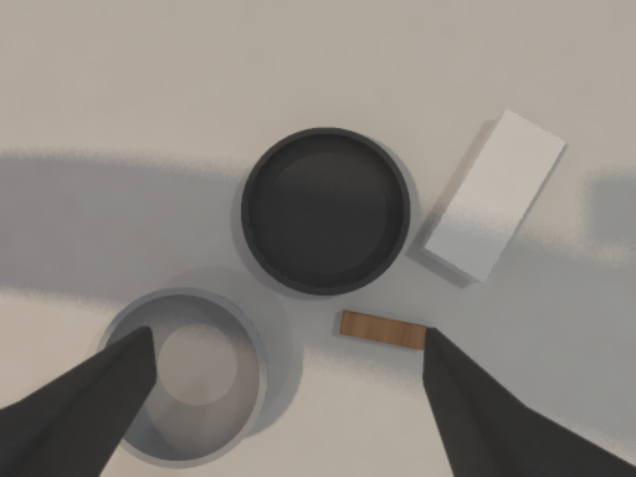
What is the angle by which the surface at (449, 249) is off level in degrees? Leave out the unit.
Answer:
0
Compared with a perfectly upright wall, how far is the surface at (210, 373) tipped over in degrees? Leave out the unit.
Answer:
90
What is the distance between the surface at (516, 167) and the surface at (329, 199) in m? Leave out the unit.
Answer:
0.114
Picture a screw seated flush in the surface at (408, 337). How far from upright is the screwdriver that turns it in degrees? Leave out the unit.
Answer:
0
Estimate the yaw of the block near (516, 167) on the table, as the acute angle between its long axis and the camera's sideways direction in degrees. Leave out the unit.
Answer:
59
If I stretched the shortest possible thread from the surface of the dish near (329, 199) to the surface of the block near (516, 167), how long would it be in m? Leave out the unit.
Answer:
0.011
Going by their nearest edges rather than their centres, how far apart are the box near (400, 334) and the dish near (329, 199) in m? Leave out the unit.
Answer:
0.011
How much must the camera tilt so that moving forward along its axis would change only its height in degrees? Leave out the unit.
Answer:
5
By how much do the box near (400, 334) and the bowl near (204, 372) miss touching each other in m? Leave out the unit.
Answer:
0.046
